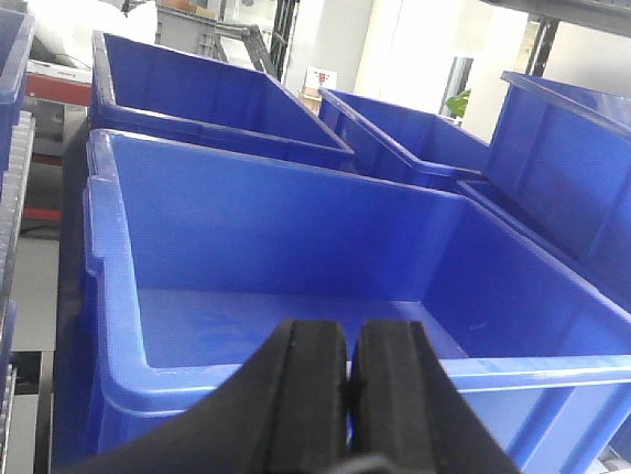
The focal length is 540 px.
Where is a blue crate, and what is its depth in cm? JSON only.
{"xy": [155, 90], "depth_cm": 104.7}
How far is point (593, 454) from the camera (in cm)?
50.2
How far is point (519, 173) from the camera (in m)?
0.830
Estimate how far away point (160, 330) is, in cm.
53.3
